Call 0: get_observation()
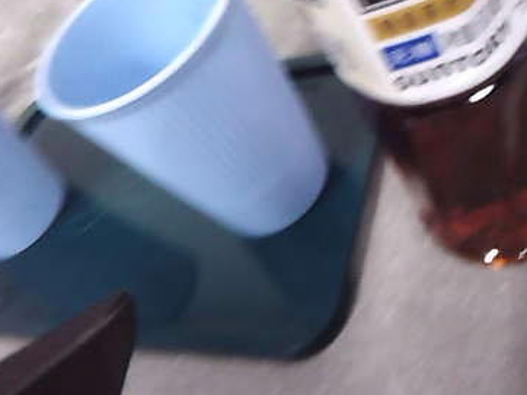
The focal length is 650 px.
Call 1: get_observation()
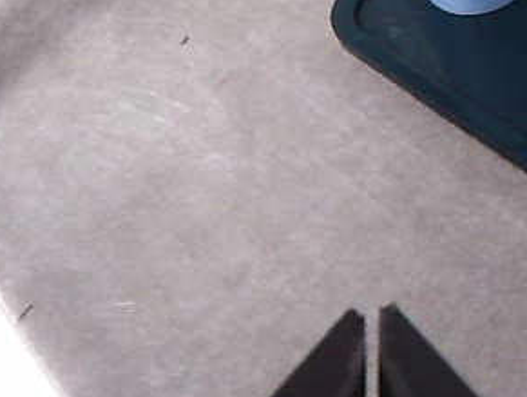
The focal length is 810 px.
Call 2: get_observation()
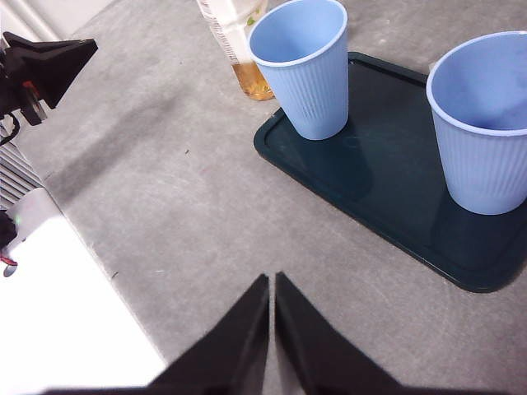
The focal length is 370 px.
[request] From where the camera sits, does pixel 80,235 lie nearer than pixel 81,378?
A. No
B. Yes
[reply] A. No
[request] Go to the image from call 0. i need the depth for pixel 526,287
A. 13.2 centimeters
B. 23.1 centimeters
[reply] B. 23.1 centimeters
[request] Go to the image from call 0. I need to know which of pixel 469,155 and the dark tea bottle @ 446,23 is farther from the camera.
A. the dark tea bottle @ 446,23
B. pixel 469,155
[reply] B. pixel 469,155
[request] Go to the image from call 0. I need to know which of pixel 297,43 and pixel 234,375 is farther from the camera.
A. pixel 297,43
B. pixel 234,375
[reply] A. pixel 297,43
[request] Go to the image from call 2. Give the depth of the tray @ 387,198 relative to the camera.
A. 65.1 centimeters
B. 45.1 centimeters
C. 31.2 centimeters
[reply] C. 31.2 centimeters
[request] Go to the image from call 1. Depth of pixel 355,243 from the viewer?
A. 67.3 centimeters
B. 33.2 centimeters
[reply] B. 33.2 centimeters
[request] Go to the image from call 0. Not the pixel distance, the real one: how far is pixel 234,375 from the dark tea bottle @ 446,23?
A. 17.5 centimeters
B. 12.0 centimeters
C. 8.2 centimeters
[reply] A. 17.5 centimeters
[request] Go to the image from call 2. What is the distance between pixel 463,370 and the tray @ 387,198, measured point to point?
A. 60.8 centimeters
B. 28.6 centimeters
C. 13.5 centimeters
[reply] C. 13.5 centimeters
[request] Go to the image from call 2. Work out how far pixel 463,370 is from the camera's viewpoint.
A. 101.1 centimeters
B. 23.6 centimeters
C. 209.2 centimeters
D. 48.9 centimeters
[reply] B. 23.6 centimeters
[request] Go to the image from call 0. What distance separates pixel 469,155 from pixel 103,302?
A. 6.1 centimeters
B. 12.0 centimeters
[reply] B. 12.0 centimeters
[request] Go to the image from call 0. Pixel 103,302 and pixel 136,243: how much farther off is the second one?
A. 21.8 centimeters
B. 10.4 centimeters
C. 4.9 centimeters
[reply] A. 21.8 centimeters
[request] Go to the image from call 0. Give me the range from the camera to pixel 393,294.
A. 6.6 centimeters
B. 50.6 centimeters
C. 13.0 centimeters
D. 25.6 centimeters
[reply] D. 25.6 centimeters
